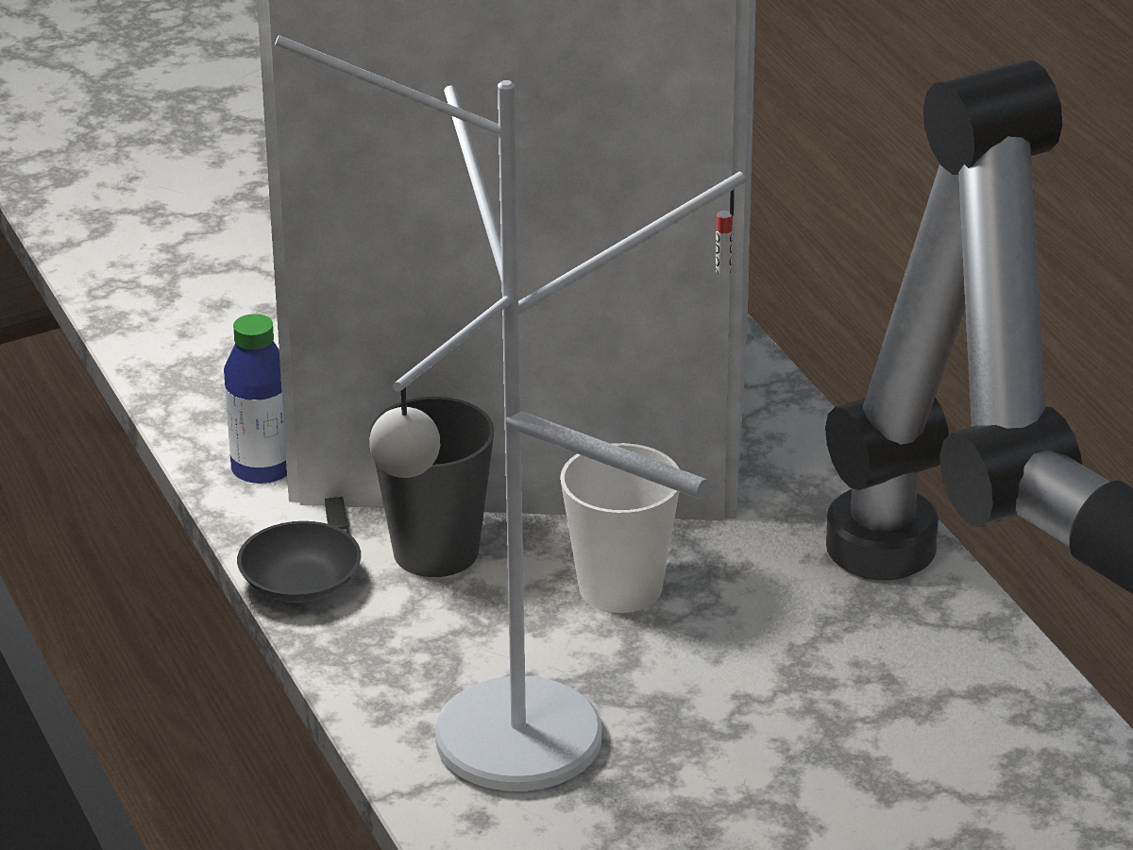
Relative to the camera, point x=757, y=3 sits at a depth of 526 cm.
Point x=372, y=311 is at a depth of 256 cm.
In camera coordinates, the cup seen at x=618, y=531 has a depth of 249 cm.
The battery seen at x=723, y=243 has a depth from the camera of 230 cm.
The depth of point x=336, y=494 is 265 cm.
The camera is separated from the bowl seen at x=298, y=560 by 260 cm.
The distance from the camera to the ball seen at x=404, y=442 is 208 cm.
